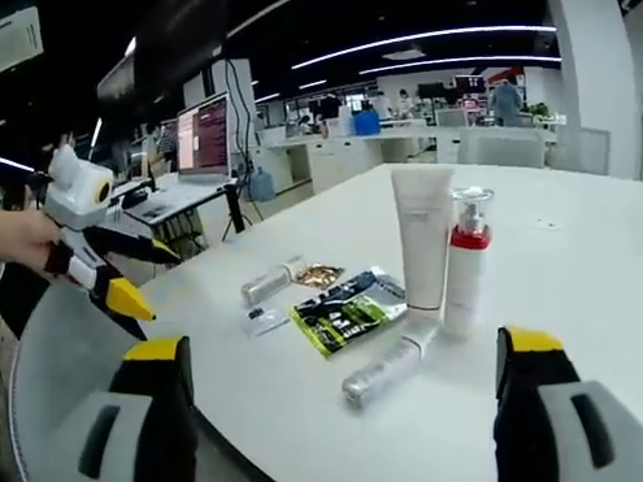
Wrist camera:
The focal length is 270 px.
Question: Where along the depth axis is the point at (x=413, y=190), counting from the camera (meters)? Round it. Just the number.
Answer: 0.24

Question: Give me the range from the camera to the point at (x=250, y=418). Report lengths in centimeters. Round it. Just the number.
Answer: 23

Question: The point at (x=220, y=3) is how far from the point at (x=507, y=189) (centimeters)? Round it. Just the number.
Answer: 88

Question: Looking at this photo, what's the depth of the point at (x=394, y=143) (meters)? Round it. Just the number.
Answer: 3.08

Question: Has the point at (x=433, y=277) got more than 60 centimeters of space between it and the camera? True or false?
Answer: false

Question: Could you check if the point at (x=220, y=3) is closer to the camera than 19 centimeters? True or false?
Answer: false

